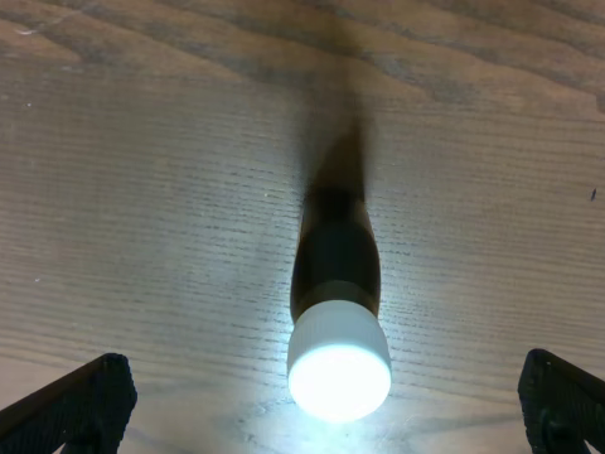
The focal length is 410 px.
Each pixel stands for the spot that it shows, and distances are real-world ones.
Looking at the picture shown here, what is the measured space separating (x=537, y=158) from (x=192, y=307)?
200mm

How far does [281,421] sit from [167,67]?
220 mm

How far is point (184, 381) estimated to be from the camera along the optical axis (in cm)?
25.7

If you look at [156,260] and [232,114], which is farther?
[156,260]

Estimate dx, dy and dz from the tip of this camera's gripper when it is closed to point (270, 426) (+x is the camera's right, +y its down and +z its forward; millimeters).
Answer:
(-23, 97, 173)

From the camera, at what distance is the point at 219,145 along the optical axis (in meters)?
0.202

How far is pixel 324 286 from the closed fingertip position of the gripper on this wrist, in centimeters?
4.0

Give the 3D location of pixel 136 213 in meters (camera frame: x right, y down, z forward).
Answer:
(-0.087, -0.007, 0.217)

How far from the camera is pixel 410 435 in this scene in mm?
267

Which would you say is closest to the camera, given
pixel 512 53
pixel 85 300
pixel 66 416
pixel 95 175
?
pixel 66 416

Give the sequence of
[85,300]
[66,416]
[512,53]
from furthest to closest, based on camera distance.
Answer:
[85,300], [512,53], [66,416]

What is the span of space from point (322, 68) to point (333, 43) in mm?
12

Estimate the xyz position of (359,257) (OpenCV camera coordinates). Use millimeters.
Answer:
(20, 11, 145)

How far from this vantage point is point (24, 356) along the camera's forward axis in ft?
0.837

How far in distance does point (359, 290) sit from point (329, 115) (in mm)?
96

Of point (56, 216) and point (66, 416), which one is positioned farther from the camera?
point (56, 216)

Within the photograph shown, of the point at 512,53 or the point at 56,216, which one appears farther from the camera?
the point at 56,216

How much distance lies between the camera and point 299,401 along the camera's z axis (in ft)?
0.378

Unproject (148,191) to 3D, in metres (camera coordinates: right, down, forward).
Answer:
(-0.079, -0.018, 0.212)

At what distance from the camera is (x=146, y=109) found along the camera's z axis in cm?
19.7

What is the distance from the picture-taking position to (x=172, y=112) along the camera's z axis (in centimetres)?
19.7

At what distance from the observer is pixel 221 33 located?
0.601ft

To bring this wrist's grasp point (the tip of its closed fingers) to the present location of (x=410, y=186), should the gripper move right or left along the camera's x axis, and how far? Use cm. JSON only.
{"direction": "right", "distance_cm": 5.2}

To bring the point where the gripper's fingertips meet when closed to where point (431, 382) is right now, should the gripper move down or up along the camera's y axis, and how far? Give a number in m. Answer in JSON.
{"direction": "down", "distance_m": 0.063}

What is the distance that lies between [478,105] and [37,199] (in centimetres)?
22.7

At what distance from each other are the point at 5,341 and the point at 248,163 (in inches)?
7.44

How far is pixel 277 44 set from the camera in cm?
18.4
